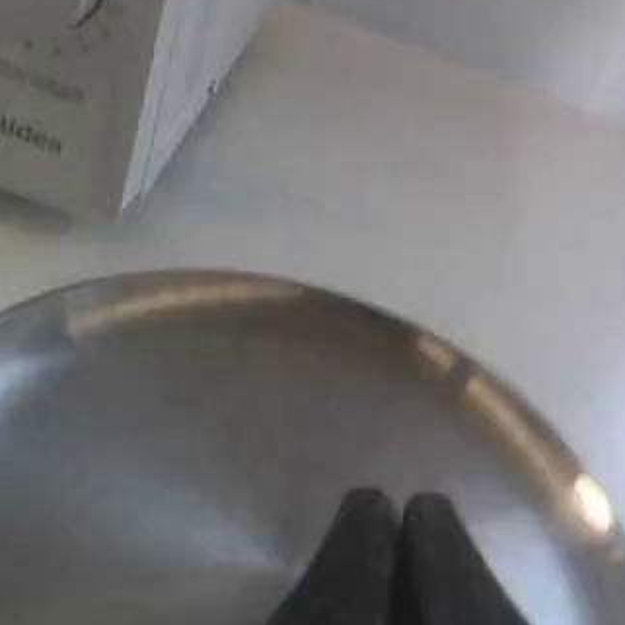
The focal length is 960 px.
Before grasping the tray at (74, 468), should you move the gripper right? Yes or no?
No.
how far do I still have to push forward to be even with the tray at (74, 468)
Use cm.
The tray at (74, 468) is 16.8 cm ahead.
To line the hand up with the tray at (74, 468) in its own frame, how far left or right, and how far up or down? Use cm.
You'd move 10.1 cm to the left and 8.1 cm down.
